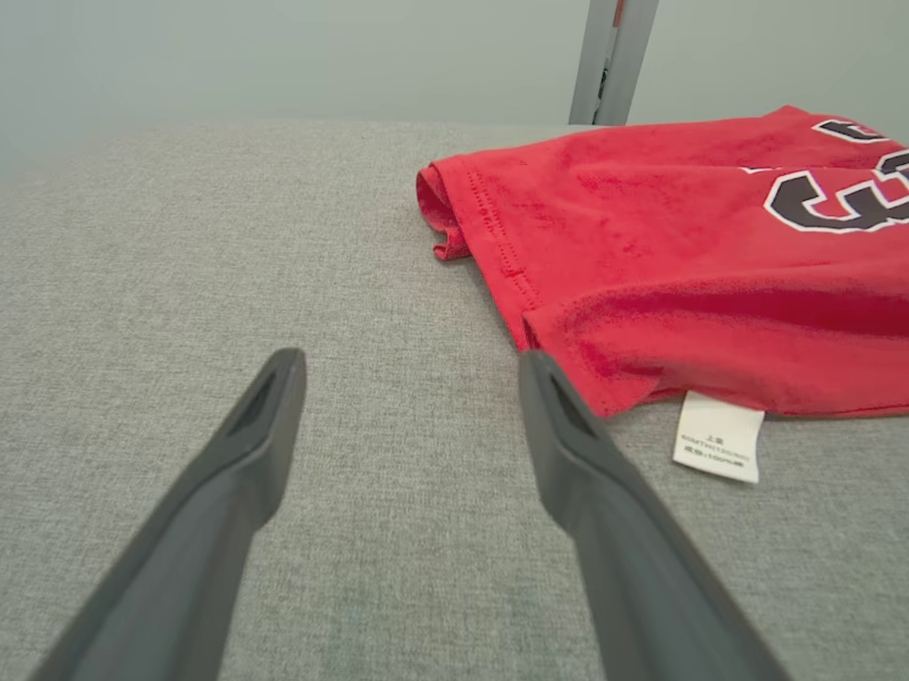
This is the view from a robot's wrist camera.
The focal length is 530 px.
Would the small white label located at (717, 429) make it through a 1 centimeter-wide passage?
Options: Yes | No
No

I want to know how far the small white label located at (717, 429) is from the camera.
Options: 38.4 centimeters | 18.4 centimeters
18.4 centimeters

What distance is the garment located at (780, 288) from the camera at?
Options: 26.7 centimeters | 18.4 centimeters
18.4 centimeters

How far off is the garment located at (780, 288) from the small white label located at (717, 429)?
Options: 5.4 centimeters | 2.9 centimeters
5.4 centimeters

